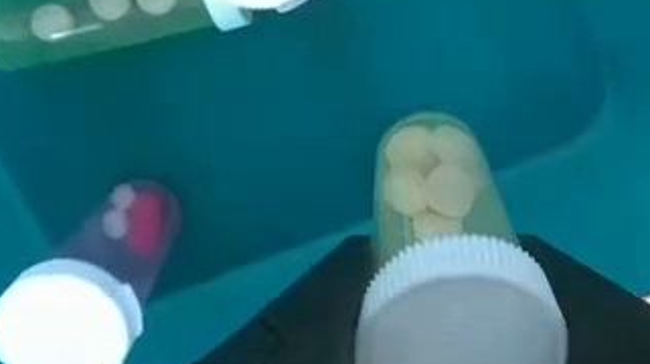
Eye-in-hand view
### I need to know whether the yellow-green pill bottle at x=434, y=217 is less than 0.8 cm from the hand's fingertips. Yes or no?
no

